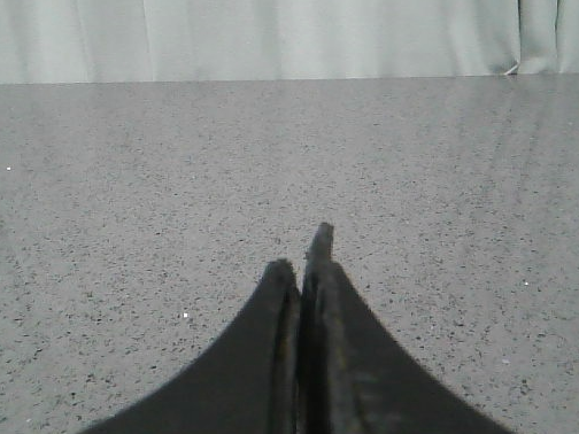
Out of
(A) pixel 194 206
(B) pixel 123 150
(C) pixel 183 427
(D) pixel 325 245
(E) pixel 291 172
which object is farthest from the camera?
(B) pixel 123 150

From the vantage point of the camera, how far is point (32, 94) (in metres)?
0.78

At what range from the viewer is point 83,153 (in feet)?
1.96

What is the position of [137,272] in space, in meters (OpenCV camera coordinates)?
(-0.108, 0.039, 0.410)

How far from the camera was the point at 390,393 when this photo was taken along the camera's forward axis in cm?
7.3

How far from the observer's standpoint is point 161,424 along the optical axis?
0.06m

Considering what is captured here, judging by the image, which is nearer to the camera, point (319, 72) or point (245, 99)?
point (245, 99)

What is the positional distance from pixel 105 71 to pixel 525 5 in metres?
0.60

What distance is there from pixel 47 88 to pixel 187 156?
34.2 cm

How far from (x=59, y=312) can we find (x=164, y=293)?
0.07 m

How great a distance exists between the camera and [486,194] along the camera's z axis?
1.605 feet

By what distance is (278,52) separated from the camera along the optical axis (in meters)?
0.80

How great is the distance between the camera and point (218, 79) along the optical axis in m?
0.81

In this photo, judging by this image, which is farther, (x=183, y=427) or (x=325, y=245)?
(x=325, y=245)

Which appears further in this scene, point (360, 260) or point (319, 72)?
point (319, 72)

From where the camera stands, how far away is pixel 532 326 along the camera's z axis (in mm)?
345

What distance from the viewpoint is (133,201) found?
19.83 inches

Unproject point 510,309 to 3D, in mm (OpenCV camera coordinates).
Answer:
(140, 58, 359)

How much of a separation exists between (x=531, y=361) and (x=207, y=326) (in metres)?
0.19

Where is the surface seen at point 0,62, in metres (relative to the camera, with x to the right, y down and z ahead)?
(-0.414, -0.222, 0.816)

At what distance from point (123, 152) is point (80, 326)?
27.4 centimetres

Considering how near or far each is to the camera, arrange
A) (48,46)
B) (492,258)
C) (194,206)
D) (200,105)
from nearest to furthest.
1. (492,258)
2. (194,206)
3. (200,105)
4. (48,46)

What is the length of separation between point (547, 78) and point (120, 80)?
23.99 inches
